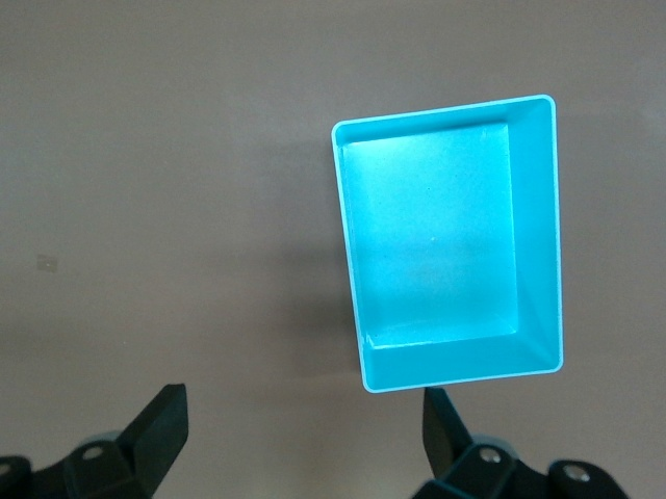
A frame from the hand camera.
For the log: distance between the spot at x=46, y=422 and the spot at x=150, y=276 (mm)? Answer in JSON.
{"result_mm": 291}

For the log: distance between the spot at x=614, y=343 and the spot at x=578, y=239 (mm)? Answer in JSON.
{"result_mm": 166}

For the log: distance between the spot at x=73, y=75 and the spot at x=634, y=20 (mm)? Answer in JSON.
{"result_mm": 714}

How much distance separates the camera from the spot at x=634, y=20 (mm)? Answer in JSON.
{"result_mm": 498}

Depth ordering question: the spot at x=46, y=422 in front of the spot at x=513, y=135 relative to the camera? Answer in JSON.
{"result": false}

What is the distance between the camera and the spot at x=614, y=343 (mm)? Answer in JSON.
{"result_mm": 573}

